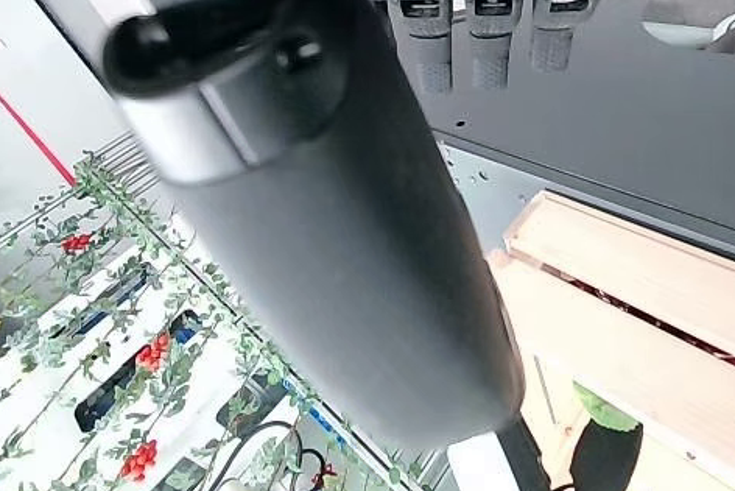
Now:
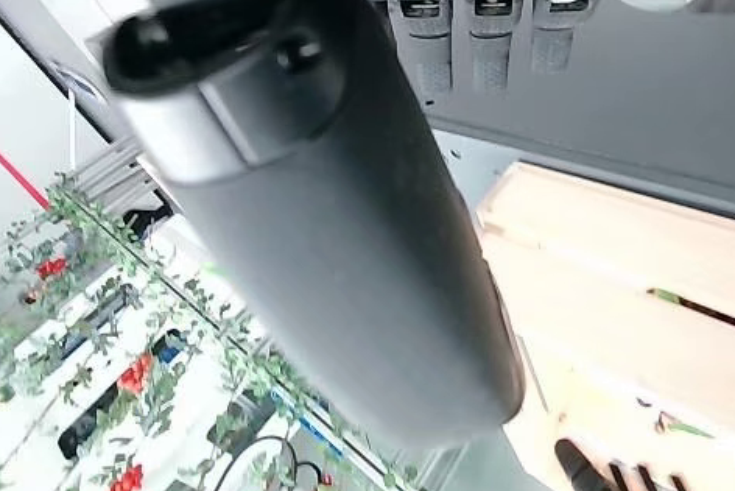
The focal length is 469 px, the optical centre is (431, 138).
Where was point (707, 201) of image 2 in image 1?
[723, 246]
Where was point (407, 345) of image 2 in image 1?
moved
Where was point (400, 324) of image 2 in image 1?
moved
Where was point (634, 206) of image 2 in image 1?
[652, 244]
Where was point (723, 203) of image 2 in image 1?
out of view
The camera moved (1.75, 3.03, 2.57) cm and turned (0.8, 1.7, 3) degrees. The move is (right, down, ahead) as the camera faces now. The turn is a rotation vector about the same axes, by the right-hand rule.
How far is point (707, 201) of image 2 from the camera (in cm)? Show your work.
Same point in image 1: (723, 246)
Lens distortion: small
Corrected for the turn = (723, 246) rotated by (-0.8, -1.7, -3) degrees = (710, 236)
Parallax in y = 236 - 201 = 35 px
Pixels from centre = 236 - 138 = 98 px
Depth = (focal length * move down - pixels from centre * move ahead) / parallax = (469 * 3.03 - 98 * 2.57) / 35 = (1421.07 - 251.86) / 35 = 1169.21 / 35 = 33.4 cm
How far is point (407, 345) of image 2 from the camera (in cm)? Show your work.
Same point in image 1: it moved, so can't triangulate
Depth ~ 7.6 cm
